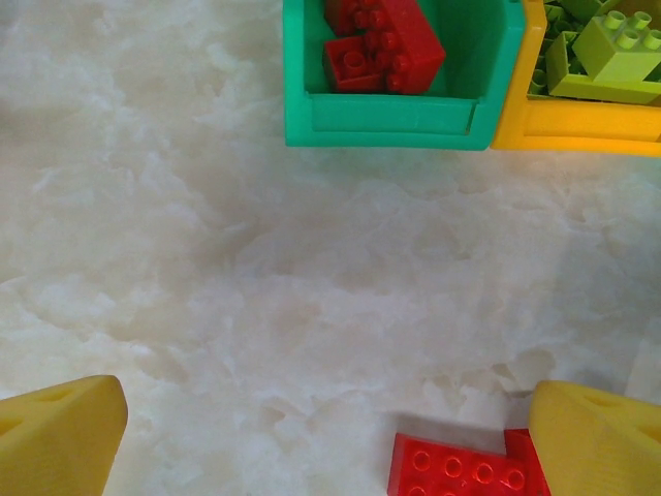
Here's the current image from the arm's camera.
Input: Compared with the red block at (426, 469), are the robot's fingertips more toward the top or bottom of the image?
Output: The robot's fingertips are closer to the top edge than the red block at (426, 469).
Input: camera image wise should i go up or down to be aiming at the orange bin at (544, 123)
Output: Move the hand up.
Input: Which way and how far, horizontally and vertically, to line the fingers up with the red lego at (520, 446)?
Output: 10 centimeters to the right and 11 centimeters down in the tool frame.
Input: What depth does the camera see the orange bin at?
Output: Approximately 23 centimeters.
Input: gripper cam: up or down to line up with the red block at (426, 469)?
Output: In the picture, down.
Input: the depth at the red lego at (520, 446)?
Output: Depth: 21 centimeters.
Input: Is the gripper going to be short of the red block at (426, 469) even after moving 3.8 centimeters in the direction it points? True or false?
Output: true
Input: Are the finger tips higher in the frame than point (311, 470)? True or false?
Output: True.
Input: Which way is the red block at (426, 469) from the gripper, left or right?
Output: Right, that's it.
